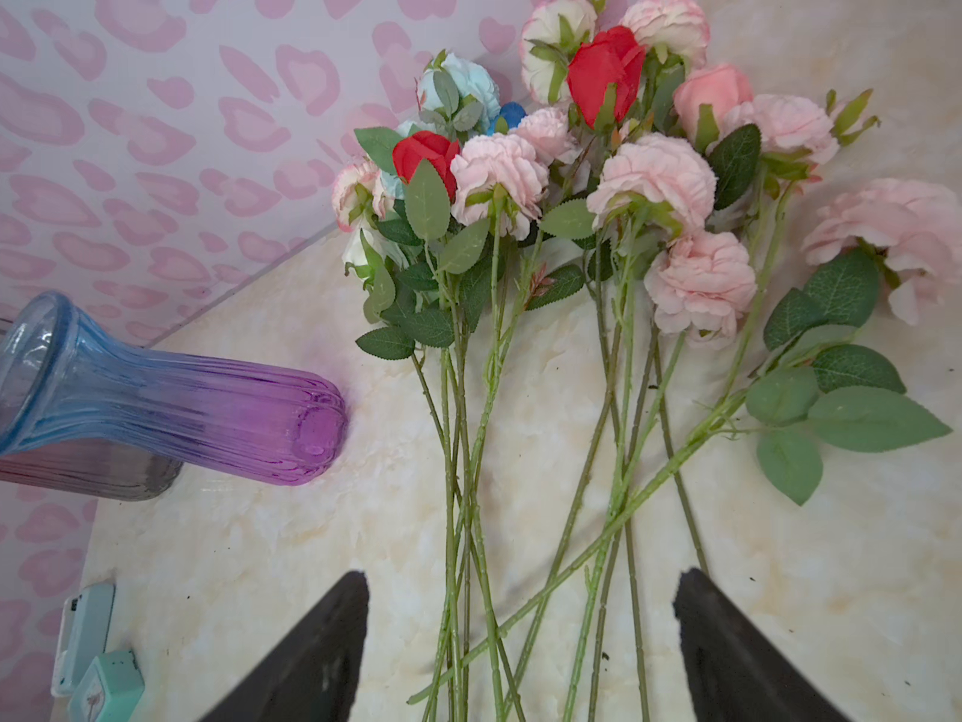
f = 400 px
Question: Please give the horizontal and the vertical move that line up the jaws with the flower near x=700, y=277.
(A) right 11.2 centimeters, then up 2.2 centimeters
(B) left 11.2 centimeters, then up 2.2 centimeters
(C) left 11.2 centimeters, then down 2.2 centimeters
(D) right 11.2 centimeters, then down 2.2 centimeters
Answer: A

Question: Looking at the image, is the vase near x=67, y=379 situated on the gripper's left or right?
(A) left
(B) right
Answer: A

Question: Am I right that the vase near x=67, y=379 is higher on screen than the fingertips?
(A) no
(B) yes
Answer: B

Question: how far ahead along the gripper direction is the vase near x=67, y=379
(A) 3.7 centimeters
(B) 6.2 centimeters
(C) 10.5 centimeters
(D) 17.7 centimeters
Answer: D

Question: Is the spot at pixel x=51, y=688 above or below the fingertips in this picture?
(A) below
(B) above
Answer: A

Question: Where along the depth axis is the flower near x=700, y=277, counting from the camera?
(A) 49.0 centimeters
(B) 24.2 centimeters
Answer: B

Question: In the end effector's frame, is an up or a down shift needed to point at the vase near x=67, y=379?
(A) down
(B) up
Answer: A

